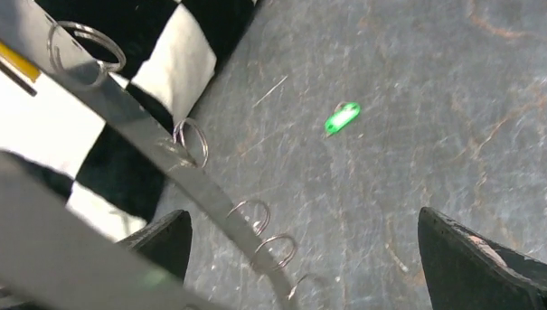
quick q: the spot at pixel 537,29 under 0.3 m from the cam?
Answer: no
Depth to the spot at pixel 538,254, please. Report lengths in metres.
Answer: 0.285
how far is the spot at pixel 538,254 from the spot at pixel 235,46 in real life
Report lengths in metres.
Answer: 0.579
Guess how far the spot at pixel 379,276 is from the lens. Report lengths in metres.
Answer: 0.344
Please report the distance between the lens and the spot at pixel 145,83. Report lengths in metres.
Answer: 0.534
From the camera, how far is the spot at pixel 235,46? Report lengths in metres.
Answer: 0.716
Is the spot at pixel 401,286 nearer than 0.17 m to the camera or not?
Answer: no
